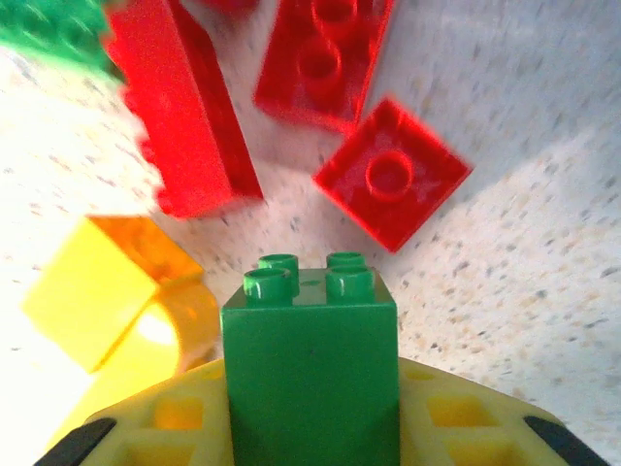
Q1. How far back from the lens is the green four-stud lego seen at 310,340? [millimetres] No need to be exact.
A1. 67

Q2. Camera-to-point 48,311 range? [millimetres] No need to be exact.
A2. 113

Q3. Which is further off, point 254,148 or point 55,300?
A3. point 254,148

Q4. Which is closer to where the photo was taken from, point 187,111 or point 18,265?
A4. point 187,111

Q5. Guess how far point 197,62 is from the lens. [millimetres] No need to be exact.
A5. 111

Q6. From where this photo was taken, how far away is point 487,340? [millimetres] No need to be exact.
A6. 125

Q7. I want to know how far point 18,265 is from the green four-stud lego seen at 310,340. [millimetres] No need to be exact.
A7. 145

